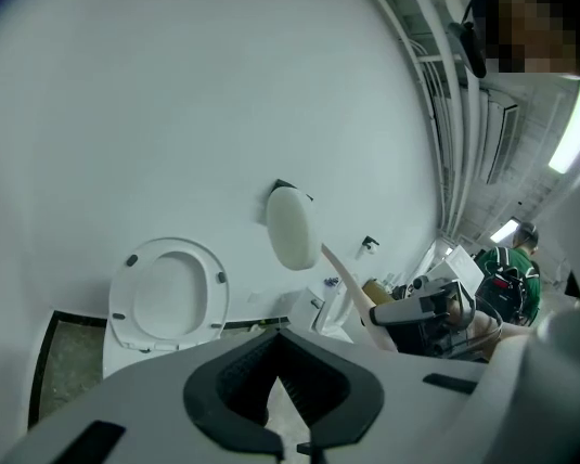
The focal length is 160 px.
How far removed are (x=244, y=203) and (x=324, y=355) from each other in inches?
29.66

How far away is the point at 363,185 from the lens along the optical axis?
1.204 metres

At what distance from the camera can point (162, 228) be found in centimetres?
58.1

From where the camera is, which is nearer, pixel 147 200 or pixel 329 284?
pixel 147 200

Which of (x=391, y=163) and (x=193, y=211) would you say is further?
(x=391, y=163)

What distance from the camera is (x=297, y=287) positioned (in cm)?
130.5

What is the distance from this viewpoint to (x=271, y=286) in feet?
3.659

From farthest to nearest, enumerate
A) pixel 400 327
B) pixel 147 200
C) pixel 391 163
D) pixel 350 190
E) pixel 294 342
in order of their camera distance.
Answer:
pixel 391 163 → pixel 350 190 → pixel 147 200 → pixel 400 327 → pixel 294 342

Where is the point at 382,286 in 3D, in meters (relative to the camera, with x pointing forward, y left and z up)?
(2.252, -1.415, -0.806)

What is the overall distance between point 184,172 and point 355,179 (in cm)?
104.6

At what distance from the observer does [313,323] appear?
1012 millimetres

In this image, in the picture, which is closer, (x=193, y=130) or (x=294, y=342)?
(x=294, y=342)

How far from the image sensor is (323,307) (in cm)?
99.7

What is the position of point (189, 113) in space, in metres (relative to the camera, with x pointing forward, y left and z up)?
(0.474, 0.357, 0.447)

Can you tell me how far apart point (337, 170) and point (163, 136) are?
928 millimetres

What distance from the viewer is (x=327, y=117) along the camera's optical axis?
799 mm

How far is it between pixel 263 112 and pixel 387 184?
4.163ft

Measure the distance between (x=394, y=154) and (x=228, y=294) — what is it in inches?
64.80

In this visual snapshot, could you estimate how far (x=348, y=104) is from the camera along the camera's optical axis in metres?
0.826

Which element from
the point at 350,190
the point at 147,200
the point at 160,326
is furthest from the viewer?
the point at 350,190

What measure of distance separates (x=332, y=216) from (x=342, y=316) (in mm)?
762

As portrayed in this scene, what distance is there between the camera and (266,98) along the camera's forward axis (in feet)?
1.975

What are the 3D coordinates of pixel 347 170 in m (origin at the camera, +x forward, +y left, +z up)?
(1.049, -0.382, 0.410)
